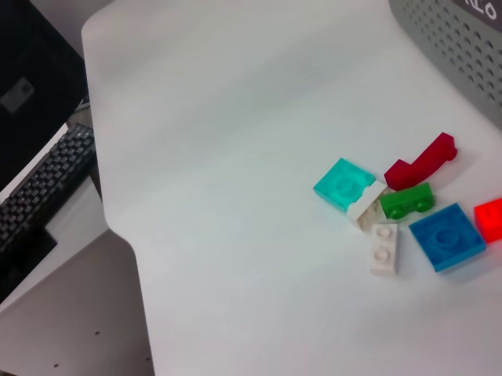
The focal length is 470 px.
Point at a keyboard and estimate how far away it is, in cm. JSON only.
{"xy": [39, 189], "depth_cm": 83.8}
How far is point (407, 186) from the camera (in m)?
0.322
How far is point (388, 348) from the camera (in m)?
0.274
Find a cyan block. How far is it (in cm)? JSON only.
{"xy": [344, 184], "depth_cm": 33.5}
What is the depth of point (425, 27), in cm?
33.9
